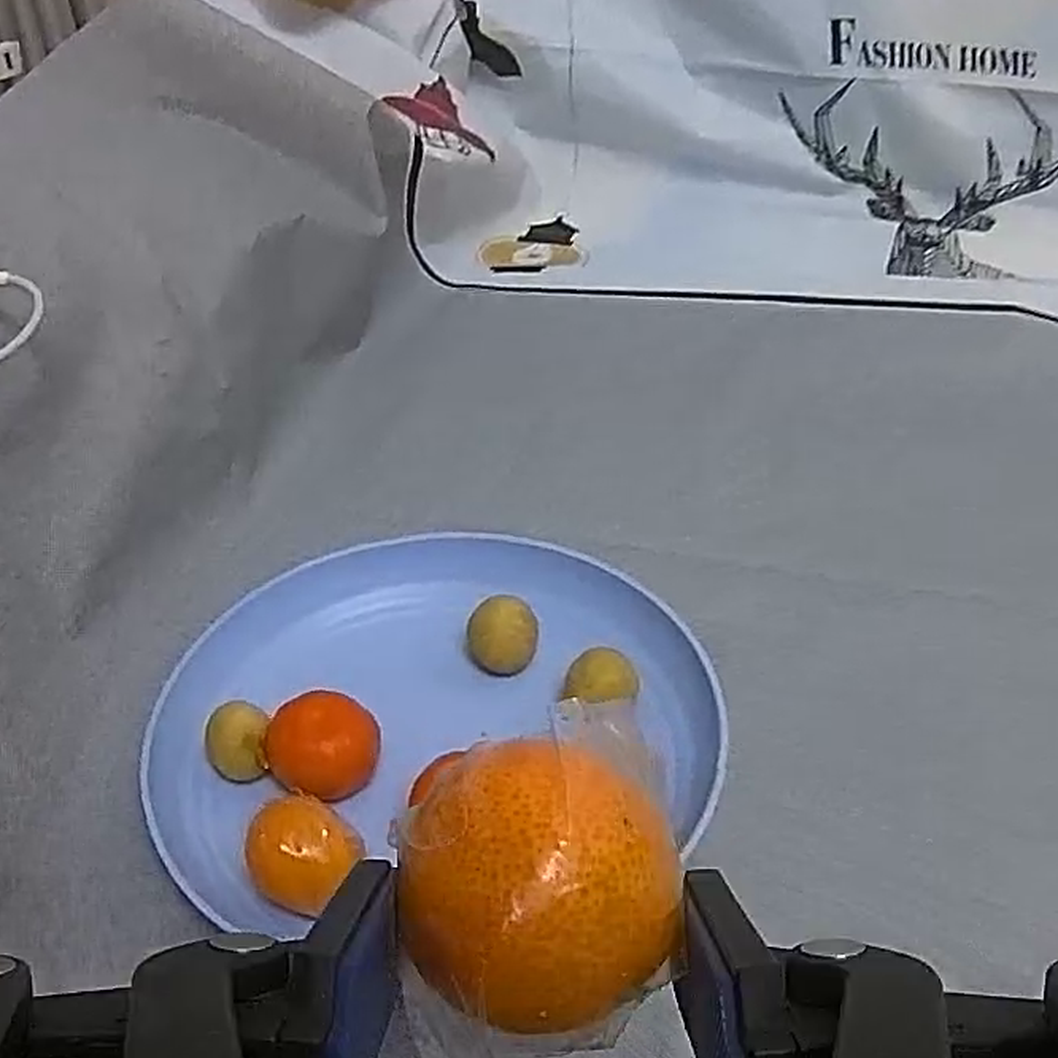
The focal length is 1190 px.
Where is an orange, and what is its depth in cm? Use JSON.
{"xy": [537, 893], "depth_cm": 12.2}
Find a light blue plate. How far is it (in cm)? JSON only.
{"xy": [370, 620], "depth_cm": 45.7}
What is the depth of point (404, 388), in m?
0.589
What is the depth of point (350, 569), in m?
0.458
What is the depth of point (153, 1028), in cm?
8.1
